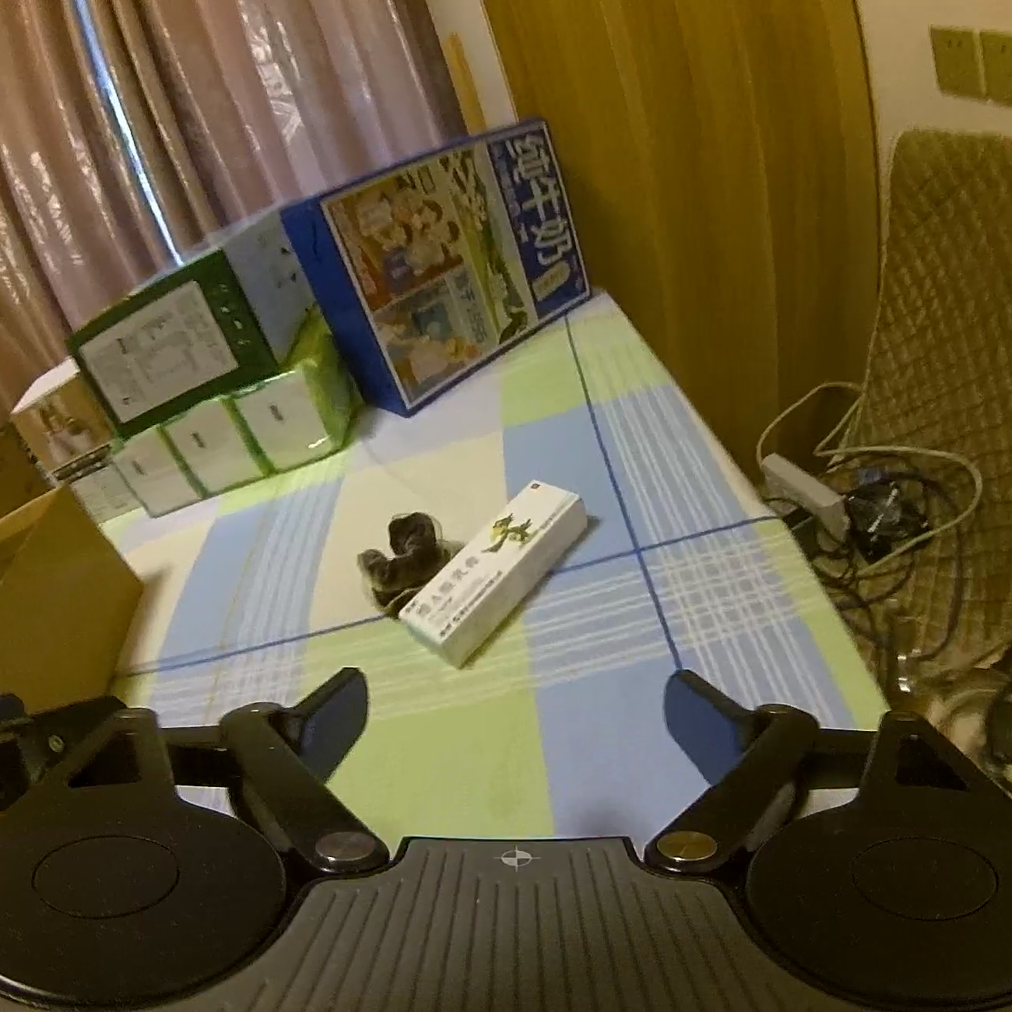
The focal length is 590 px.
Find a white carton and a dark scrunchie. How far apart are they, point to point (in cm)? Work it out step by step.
White carton: pixel (495, 570), depth ≈ 33.4 cm
Dark scrunchie: pixel (405, 555), depth ≈ 35.1 cm
Gap across the image ≈ 5.6 cm
Depth gap = 35.1 - 33.4 = 1.7 cm
Distance = √(gap across the image² + depth gap²) = √(5.6² + 1.7²) = 5.9 cm
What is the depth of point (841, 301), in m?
0.729
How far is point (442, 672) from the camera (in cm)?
32.4
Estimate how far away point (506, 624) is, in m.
0.337
